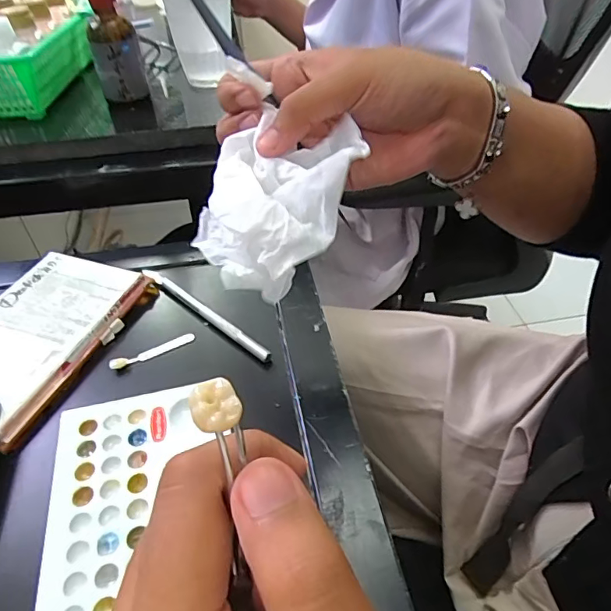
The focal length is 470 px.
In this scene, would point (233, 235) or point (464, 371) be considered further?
point (464, 371)

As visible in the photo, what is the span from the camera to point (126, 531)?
224 millimetres

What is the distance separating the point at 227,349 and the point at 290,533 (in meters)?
0.24

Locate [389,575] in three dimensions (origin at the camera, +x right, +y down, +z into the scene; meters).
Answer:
(0.038, 0.123, 0.215)

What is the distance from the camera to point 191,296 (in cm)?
35.0

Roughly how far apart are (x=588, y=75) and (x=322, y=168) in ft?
2.11

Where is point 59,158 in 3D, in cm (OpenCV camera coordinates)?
(-21.4, -12.8, 41.0)

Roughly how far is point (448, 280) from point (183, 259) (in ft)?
1.70

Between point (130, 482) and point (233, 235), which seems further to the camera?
point (130, 482)

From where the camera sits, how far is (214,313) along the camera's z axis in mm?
334

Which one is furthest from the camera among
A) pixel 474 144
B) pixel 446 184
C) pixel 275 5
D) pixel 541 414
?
pixel 275 5

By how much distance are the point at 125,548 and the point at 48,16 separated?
0.53 metres

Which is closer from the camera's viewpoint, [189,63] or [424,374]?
[424,374]

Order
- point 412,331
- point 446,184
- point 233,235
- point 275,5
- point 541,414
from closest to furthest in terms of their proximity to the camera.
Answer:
point 233,235
point 446,184
point 541,414
point 412,331
point 275,5

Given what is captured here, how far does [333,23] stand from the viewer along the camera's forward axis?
24.25 inches

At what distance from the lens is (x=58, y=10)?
498 millimetres

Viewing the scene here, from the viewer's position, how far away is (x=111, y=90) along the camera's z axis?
443 millimetres

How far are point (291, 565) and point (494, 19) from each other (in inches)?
22.98

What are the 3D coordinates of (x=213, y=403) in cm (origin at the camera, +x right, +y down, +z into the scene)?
(-1.9, 2.0, 9.6)

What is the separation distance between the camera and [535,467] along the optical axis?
32.7cm

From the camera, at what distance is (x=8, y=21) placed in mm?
417

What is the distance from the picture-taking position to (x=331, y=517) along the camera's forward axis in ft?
0.77

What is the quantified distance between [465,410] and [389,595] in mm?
197
